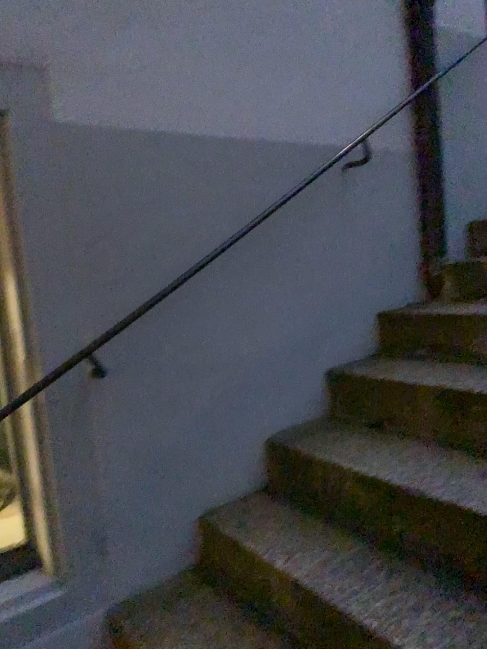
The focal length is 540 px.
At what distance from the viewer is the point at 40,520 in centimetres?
150

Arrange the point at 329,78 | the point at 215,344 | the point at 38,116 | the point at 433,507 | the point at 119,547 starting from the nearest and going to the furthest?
the point at 433,507 < the point at 38,116 < the point at 119,547 < the point at 215,344 < the point at 329,78

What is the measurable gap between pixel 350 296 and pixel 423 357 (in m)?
0.38

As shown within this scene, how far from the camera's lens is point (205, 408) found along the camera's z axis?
70.5 inches

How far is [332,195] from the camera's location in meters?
2.16

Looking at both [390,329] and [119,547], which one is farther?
[390,329]

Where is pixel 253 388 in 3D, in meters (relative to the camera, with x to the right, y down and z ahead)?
(0.04, 0.25, 1.91)

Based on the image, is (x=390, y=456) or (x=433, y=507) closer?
(x=433, y=507)

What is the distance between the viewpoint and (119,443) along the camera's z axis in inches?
63.1

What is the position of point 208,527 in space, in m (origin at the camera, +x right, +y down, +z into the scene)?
(-0.11, 0.65, 1.67)

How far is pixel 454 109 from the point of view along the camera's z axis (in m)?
2.51

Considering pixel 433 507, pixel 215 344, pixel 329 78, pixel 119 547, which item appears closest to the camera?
pixel 433 507

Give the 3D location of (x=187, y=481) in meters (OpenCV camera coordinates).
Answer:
(-0.18, 0.53, 1.75)

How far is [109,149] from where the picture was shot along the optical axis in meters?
1.58

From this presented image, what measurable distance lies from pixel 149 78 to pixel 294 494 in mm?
1383

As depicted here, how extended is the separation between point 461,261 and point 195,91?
1352 millimetres

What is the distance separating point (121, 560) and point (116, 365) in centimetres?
58

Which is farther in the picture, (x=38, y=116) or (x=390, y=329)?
(x=390, y=329)

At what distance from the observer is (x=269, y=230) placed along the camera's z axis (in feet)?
6.41

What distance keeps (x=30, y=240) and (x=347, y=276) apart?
4.12 ft

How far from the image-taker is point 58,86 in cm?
149

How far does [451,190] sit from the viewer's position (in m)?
2.52

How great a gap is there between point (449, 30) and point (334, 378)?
1818 mm
